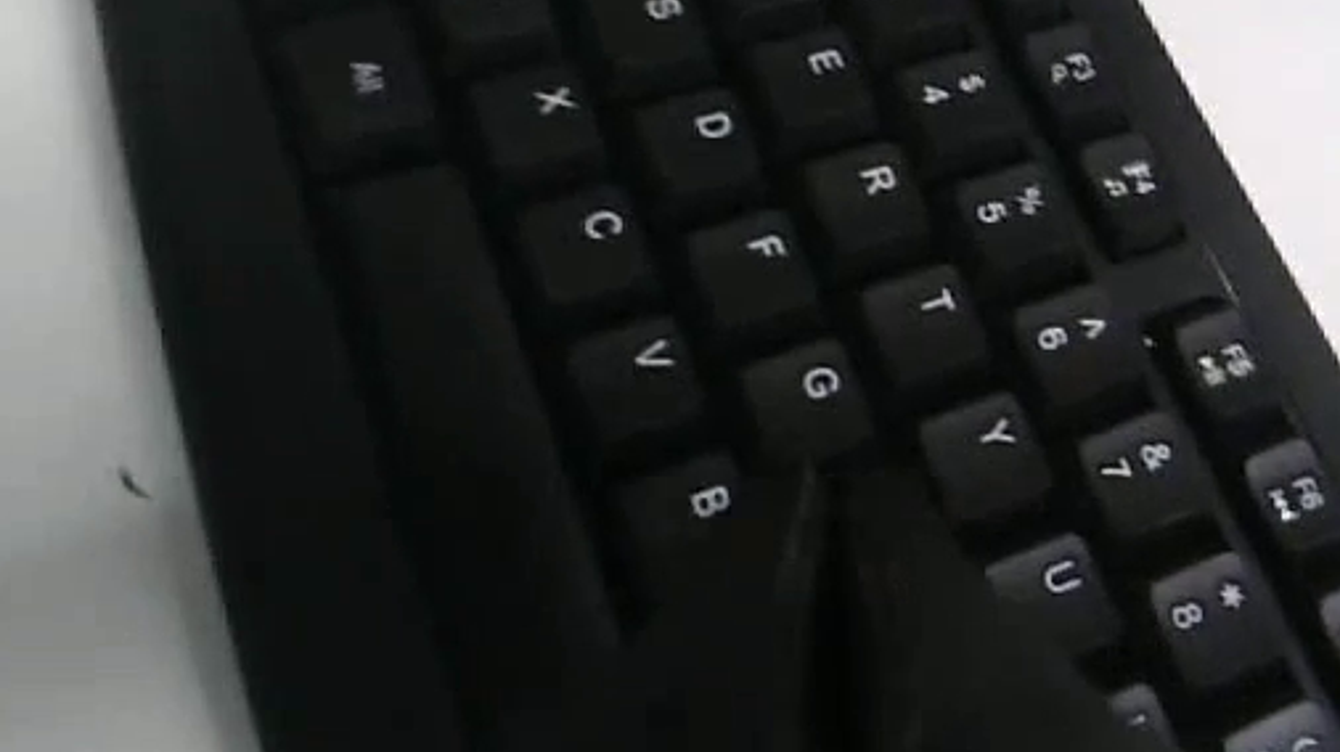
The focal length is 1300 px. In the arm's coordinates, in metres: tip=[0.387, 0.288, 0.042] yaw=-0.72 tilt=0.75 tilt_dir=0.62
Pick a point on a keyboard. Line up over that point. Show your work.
Keyboard: pixel (652, 101)
Spot straight below the gripper: (758, 649)
Offset right in the image ≈ -0.016 m
Offset up in the image ≈ 0.071 m
Image right, in the arm's axes = (cos(yaw), sin(yaw)) = (cos(-0.72), sin(-0.72)) = (0.752, -0.659)
Image up, in the arm's axes = (-sin(yaw), cos(yaw)) = (0.659, 0.752)
Move = offset right × image right + offset up × image up = -0.016 × (0.752, -0.659) + 0.071 × (0.659, 0.752) = (0.035, 0.064) m
Goal = tip + move = (0.387, 0.288) + (0.035, 0.064) = (0.422, 0.352) m
Distance to move = √(0.035² + 0.064²) = 0.073 m
Lined up to begin with (within 0.02 m)? 0.073 ≥ 0.02, so no
